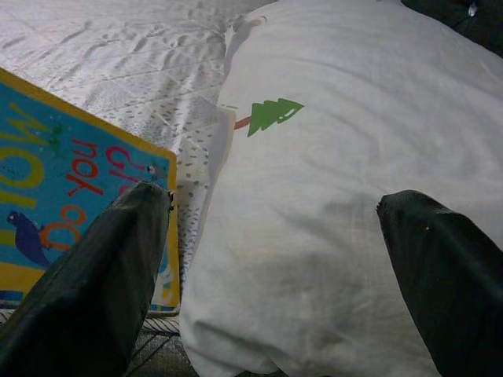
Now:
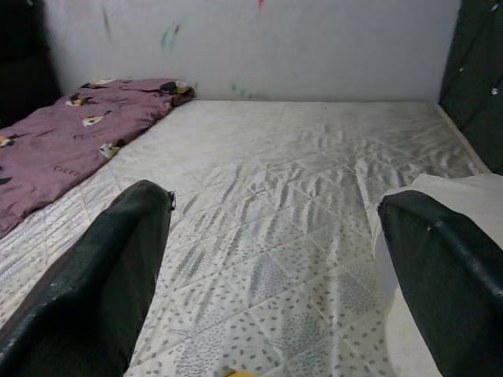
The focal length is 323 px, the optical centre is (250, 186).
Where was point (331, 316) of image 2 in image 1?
[176, 124]
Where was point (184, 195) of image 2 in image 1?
[8, 36]
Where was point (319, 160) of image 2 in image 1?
[187, 25]
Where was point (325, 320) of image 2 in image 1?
[169, 127]
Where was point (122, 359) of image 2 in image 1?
on the gripper
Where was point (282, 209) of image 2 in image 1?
[136, 52]
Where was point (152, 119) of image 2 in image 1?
out of view
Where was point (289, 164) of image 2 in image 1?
[152, 25]
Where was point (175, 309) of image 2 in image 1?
out of view
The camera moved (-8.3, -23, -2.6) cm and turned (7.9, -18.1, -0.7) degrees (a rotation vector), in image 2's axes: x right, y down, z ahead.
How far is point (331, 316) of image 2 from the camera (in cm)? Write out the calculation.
Same point in image 1: (176, 124)
Lens distortion: small
Corrected for the turn = (176, 124) rotated by (-7.9, 18.1, 0.7) degrees = (280, 170)
Disparity in y = 170 - 316 = -146 px
Pixels from centre = 170 - 186 = -16 px
Depth = (focal length * move down - pixels from centre * move ahead) / disparity = (323 * (-23) - (-16) * (-2.6)) / (-146) = (-7429 - 41.6) / (-146) = -7470.6 / (-146) = 51.2 cm
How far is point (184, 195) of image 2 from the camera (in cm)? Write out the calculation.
Same point in image 1: (8, 36)
Lens distortion: small
Corrected for the turn = (8, 36) rotated by (-7.9, 18.1, 0.7) degrees = (149, 103)
Disparity in y = 103 - 195 = -92 px
Pixels from centre = 103 - 186 = -83 px
Depth = (focal length * move down - pixels from centre * move ahead) / disparity = (323 * (-23) - (-83) * (-2.6)) / (-92) = (-7429 - 215.8) / (-92) = -7644.8 / (-92) = 83.1 cm
